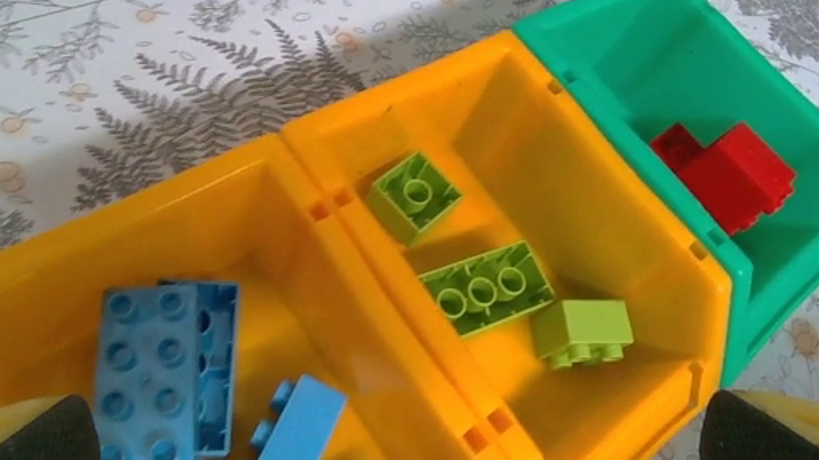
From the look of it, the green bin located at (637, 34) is 35.0 cm from the camera.
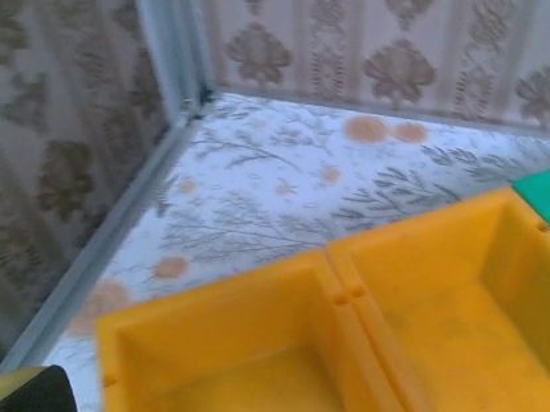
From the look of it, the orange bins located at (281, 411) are 29.3 cm from the camera.
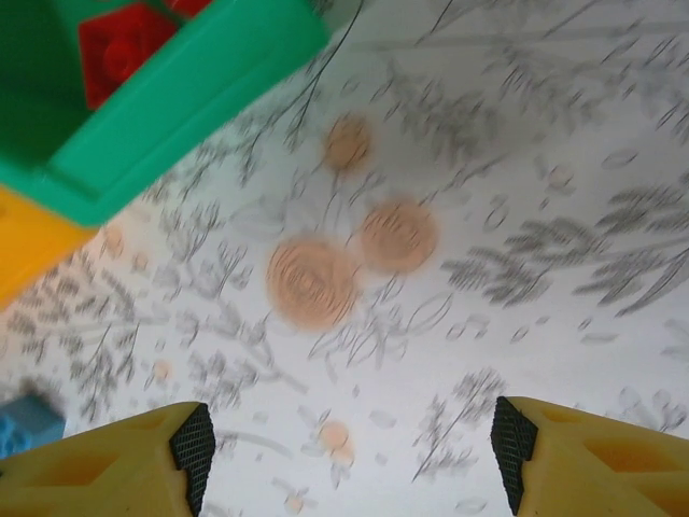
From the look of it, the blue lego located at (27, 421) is 22.8 cm from the camera.
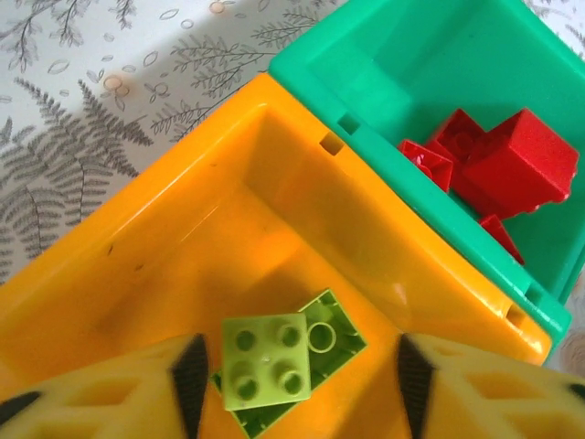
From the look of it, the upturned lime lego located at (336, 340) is 16.2 cm from the camera.
